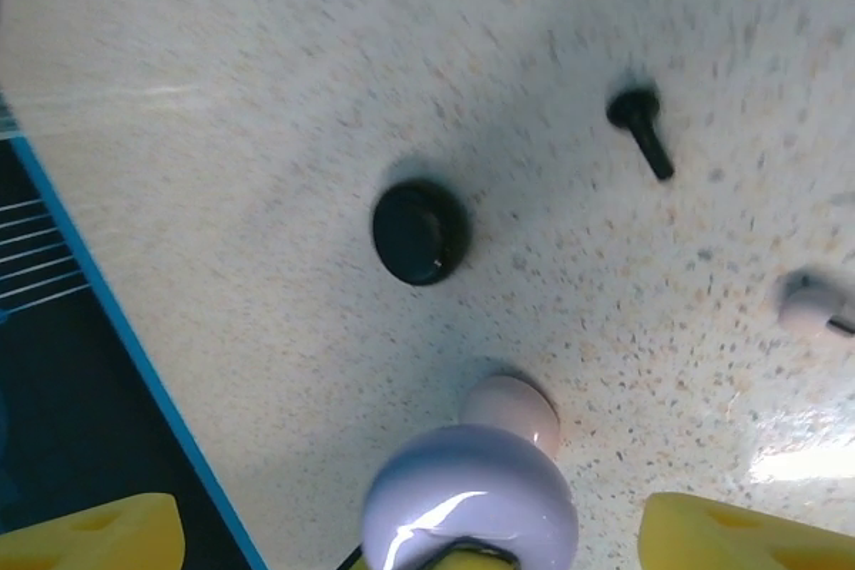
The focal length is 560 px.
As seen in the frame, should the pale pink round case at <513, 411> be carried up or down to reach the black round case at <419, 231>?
up
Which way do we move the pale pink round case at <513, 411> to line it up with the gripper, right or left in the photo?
left
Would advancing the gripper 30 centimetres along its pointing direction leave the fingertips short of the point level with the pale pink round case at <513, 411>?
nope
